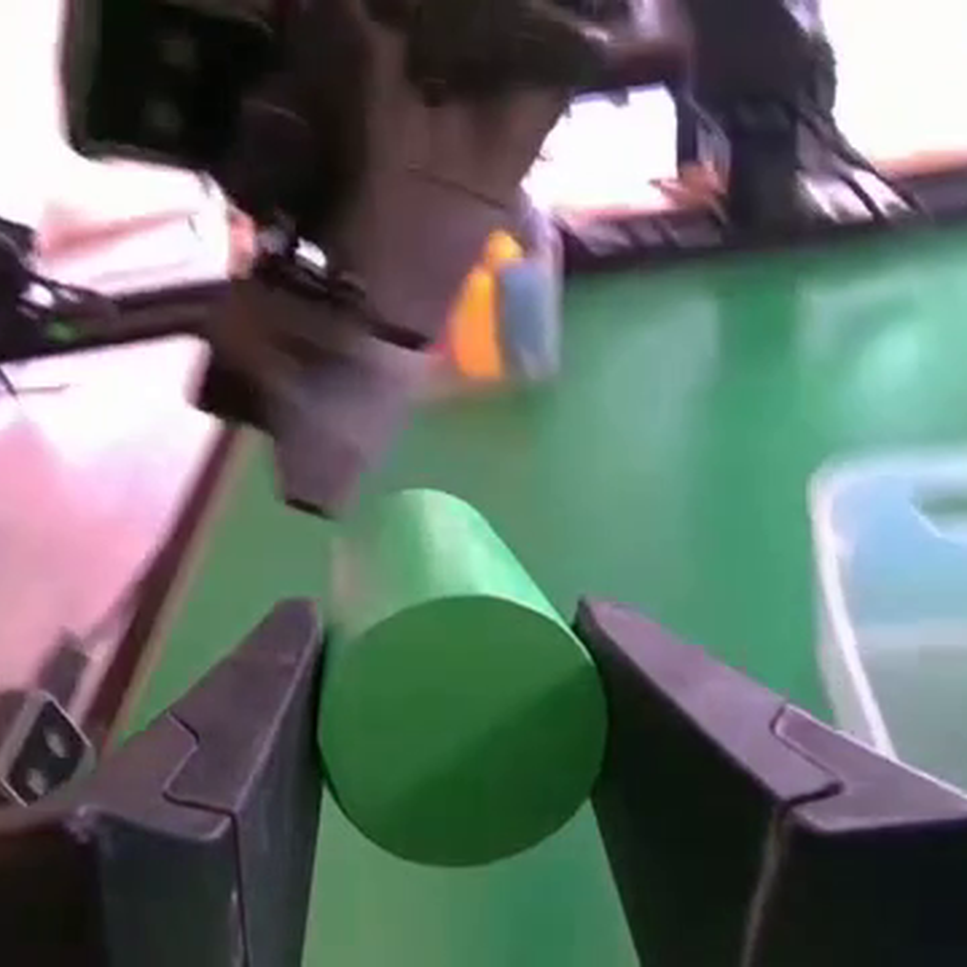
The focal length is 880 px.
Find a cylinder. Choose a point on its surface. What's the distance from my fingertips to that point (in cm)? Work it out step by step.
Where the fingertips would meet: at (463, 635), depth ≈ 10.9 cm
Cylinder: at (457, 705), depth ≈ 9.0 cm
Forward = object depth − fingertip depth = 9.0 − 10.9 = -1.9 cm
Right of the fingertips ≈ -0.2 cm
Down from the fingertips ≈ 0.4 cm
Straight-line distance = √(forward² + right² + down²) = √((-1.9)² + (-0.2)² + 0.4²) = 2.0 cm
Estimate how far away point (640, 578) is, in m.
0.397
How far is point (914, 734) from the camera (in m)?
0.309
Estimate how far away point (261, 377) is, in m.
0.210
